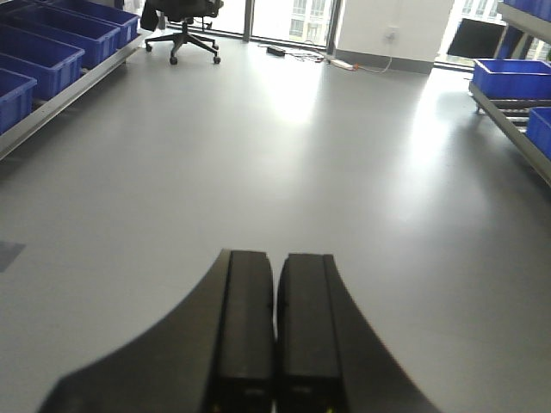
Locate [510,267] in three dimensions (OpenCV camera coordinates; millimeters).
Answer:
(941, 307, 1654)

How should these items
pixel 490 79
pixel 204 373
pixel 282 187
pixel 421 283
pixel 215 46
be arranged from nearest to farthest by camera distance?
pixel 204 373 < pixel 421 283 < pixel 282 187 < pixel 490 79 < pixel 215 46

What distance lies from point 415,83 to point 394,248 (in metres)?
2.37

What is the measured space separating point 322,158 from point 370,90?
131.9 cm

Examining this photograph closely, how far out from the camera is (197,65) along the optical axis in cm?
344.6

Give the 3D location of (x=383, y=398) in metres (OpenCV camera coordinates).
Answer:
(0.021, 0.037, 0.076)

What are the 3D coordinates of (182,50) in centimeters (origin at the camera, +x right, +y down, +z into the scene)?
(-73.4, -121.8, 378.2)

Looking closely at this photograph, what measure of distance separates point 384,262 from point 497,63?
208.7 cm

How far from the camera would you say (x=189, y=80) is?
3.12 metres

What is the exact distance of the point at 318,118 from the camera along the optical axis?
2.75 m

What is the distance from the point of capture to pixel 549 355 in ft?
4.31

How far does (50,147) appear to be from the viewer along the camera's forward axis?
6.819ft

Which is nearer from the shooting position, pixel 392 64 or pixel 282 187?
pixel 282 187

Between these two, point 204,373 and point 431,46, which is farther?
point 431,46

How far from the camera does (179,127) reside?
95.45 inches

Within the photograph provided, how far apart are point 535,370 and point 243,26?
382.9 centimetres

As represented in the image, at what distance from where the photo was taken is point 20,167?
1899 millimetres

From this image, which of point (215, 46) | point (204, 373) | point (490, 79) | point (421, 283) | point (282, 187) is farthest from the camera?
point (215, 46)

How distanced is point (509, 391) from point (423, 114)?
2133 millimetres

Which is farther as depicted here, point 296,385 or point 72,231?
point 72,231

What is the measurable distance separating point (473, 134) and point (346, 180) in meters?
1.19

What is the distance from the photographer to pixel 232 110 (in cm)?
272.2

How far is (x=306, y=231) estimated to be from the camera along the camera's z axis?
5.637 feet
